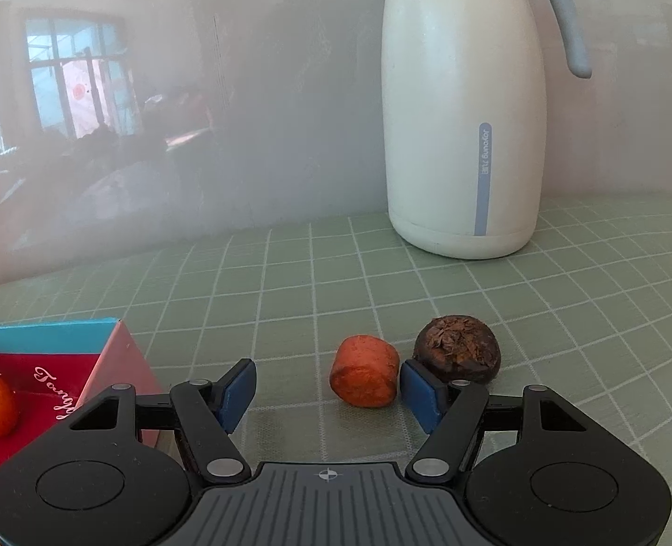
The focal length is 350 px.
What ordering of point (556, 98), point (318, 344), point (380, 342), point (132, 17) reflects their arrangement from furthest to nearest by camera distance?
point (556, 98), point (132, 17), point (318, 344), point (380, 342)

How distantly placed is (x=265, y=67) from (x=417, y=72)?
152mm

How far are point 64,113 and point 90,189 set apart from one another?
0.10 meters

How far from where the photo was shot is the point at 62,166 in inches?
11.84

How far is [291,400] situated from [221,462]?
11.0cm

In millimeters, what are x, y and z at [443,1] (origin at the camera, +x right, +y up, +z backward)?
(70, 174, -167)

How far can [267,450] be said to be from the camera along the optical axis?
0.14 meters

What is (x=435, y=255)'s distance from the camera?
26.6cm

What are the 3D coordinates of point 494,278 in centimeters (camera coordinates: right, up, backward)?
(11.3, -0.3, -23.2)

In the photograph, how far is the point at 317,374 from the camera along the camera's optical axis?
18.1 centimetres

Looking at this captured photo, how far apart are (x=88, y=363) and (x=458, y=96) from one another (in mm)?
271

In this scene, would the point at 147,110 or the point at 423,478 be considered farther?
the point at 147,110

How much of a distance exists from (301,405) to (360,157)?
0.806ft

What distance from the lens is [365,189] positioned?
13.54 inches

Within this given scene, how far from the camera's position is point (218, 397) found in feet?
0.32

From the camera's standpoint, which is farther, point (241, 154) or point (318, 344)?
point (241, 154)

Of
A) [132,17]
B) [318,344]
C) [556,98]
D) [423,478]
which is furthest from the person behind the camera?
[556,98]

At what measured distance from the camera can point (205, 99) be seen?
28.9cm

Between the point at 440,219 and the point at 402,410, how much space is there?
0.14 meters

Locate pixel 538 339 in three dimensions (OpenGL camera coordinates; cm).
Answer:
(11.8, -3.8, -17.8)

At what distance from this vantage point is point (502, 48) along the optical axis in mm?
172

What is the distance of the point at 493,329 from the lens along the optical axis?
0.19m
